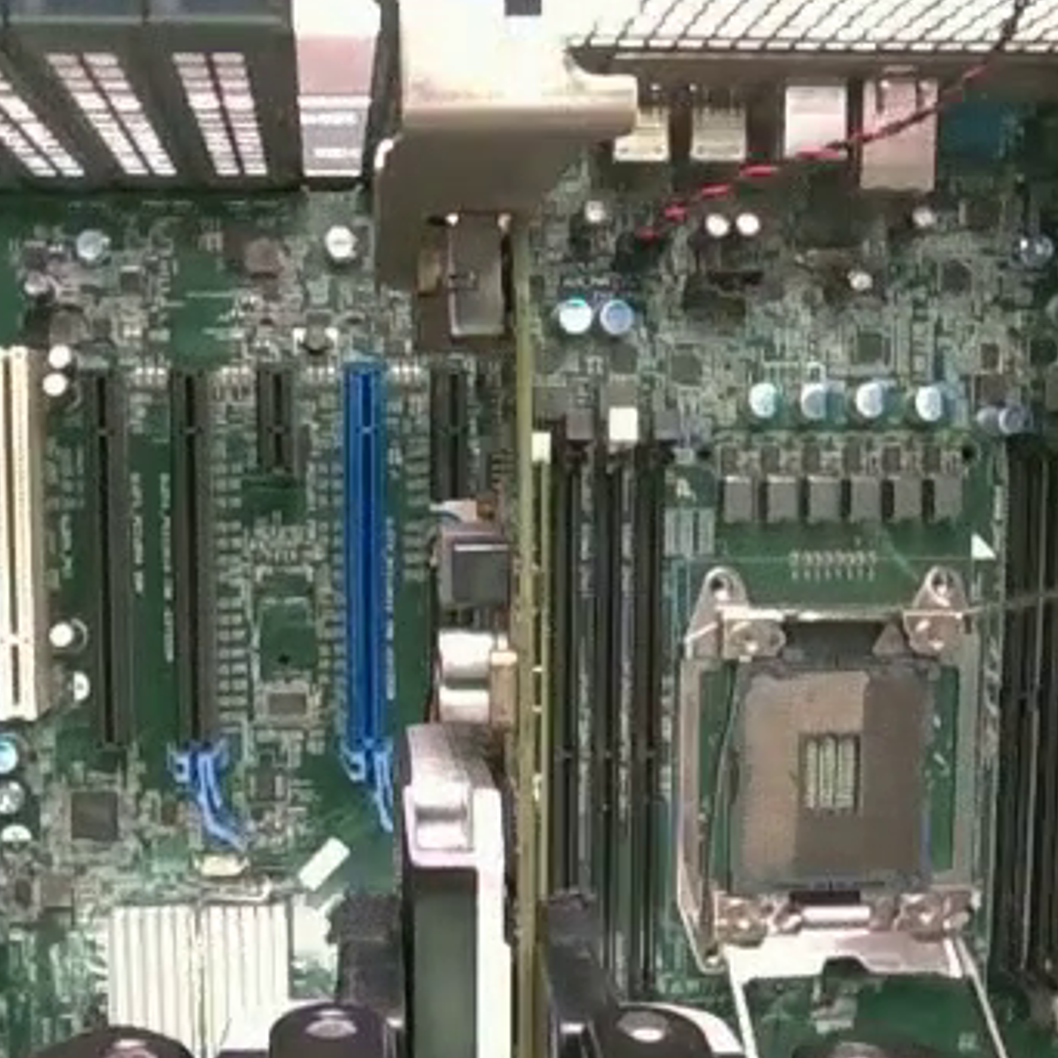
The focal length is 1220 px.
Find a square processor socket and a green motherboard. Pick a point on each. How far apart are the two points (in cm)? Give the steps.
Square processor socket: at (818, 762), depth ~ 30.5 cm
Green motherboard: at (258, 641), depth ~ 29.6 cm
Difference across the image ~ 14.3 cm
Depth difference = 30.5 - 29.6 = 0.9 cm
Distance = sqrt(difference across the image**2 + depth difference**2) = sqrt(14.3**2 + 0.9**2) = 14.3 cm
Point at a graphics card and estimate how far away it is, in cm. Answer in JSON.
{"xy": [456, 873], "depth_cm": 13.6}
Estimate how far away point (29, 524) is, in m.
0.279
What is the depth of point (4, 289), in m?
0.288
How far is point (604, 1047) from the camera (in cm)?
10.5
